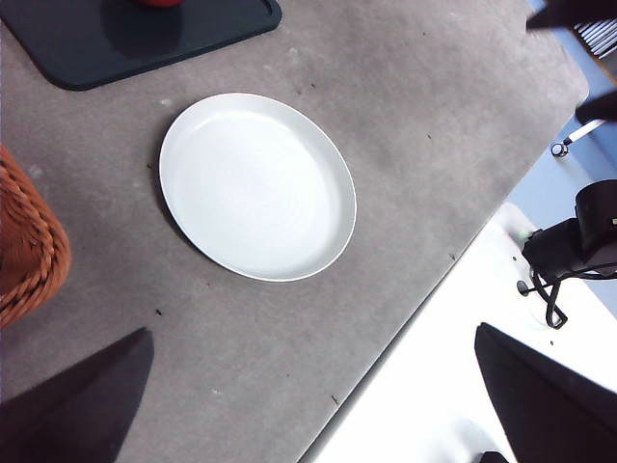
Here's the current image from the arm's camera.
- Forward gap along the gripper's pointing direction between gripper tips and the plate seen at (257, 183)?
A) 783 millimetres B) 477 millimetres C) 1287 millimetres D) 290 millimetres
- D)
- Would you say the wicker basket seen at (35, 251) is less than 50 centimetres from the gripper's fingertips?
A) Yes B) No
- A)
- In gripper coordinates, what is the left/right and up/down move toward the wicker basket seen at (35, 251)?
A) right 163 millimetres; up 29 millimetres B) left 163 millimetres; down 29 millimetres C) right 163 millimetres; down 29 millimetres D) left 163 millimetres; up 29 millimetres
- B)
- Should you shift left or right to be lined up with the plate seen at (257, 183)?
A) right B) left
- B)
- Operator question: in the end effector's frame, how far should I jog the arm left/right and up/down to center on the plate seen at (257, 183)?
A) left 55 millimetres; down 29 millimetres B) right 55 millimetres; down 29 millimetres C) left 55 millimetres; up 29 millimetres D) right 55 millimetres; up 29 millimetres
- A)
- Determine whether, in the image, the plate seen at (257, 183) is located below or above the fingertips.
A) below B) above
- B)
